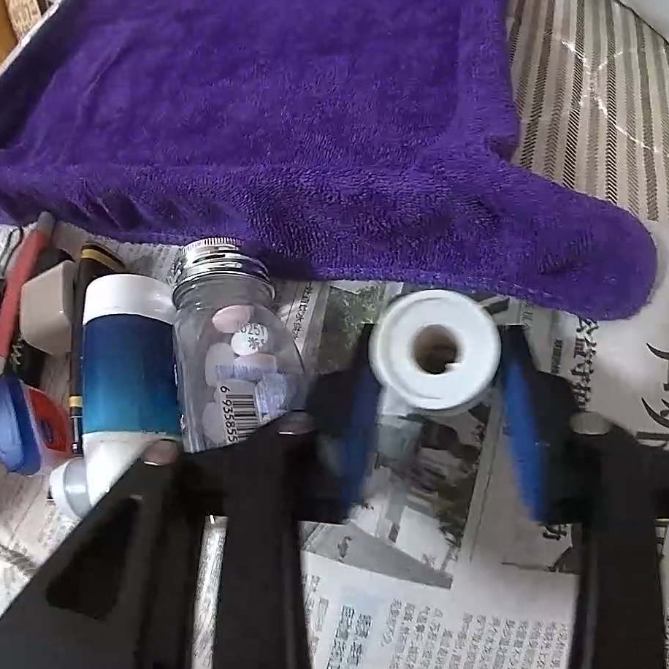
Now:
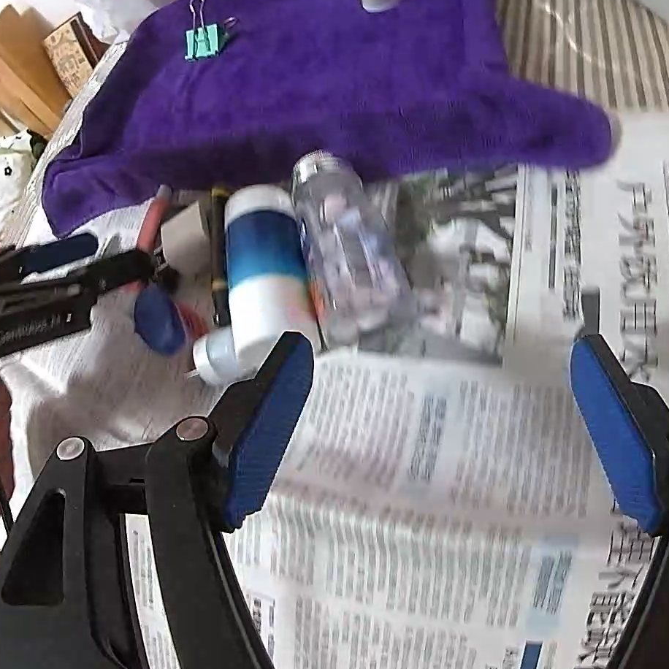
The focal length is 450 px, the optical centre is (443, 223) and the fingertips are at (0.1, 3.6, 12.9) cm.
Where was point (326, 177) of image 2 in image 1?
[219, 284]
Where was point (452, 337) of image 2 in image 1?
[385, 542]
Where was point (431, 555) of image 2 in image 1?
out of view
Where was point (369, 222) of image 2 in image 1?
[277, 353]
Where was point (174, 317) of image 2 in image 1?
[27, 422]
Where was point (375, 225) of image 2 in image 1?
[284, 361]
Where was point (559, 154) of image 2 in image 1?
[572, 295]
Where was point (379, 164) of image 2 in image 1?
[302, 261]
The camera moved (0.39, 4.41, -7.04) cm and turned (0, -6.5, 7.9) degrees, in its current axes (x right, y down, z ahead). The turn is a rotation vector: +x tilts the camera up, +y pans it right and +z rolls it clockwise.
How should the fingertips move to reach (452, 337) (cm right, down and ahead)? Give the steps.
Match in image 1: (385, 542)
Lens distortion: too large to triangulate
Estimated depth ≈ 17.1 cm
Right of the camera = (x - centre x) · depth / focal length = (452 - 443) · 17.1 / 450 = 0.3 cm
Down from the camera = (y - centre y) · depth / focal length = (337 - 223) · 17.1 / 450 = 4.3 cm
Offset = (right, down, depth) - fingertips = (0.3, 4.3, 17.1) - (0.1, 3.6, 12.9) = (0.2, 0.7, 4.2) cm
Would the fingertips close on that exact spot? no
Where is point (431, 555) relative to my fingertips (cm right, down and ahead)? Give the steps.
Match in image 1: out of view, so can't triangulate
Estimated depth ≈ 12.0 cm
Right of the camera ≈ -0.4 cm
Down from the camera ≈ 11.0 cm
Offset = (right, down, depth) - fingertips = (-0.4, 11.0, 12.0) - (0.1, 3.6, 12.9) = (-0.5, 7.4, -0.9) cm
Would the fingertips close on that exact spot? no
